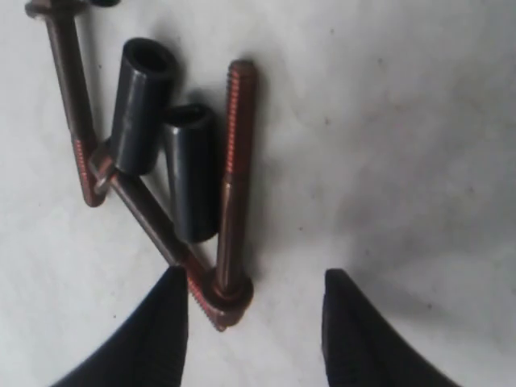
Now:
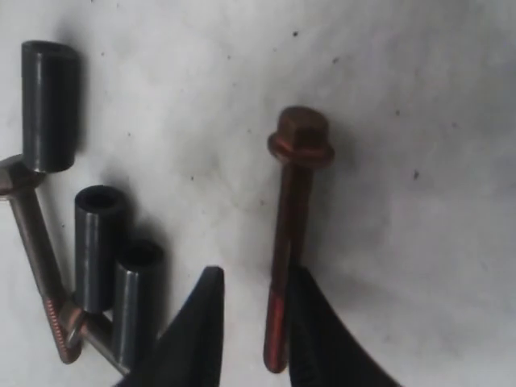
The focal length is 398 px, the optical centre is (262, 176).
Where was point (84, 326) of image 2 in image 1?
[114, 178]
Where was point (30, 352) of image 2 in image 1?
[56, 190]
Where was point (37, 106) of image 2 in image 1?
out of view
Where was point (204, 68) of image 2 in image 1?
out of view
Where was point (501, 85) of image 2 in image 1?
out of view
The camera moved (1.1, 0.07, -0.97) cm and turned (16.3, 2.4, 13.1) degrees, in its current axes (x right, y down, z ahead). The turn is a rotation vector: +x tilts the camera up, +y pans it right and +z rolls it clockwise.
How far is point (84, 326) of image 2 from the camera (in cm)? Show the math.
Match in image 1: (114, 178)
Lens distortion: small
Corrected for the turn = (114, 178) rotated by (-16.3, -2.4, -13.1) degrees = (104, 334)
Disparity in x = 104 - 84 = 20 px
Pixels from centre = 104 - 262 = -158 px
Depth = (focal length × move right - pixels from centre × move ahead) / disparity = (398 × 1.1 - (-158) × (-0.97)) / 20 = (437.8 - 153.26) / 20 = 284.54 / 20 = 14.2 cm
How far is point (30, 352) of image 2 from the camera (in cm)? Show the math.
Match in image 1: (56, 190)
Lens distortion: small
Corrected for the turn = (56, 190) rotated by (-16.3, -2.4, -13.1) degrees = (42, 363)
Disparity in x = 42 - 30 = 12 px
Pixels from centre = 42 - 262 = -220 px
Depth = (focal length × move right - pixels from centre × move ahead) / disparity = (398 × 1.1 - (-220) × (-0.97)) / 12 = (437.8 - 213.4) / 12 = 224.4 / 12 = 18.7 cm
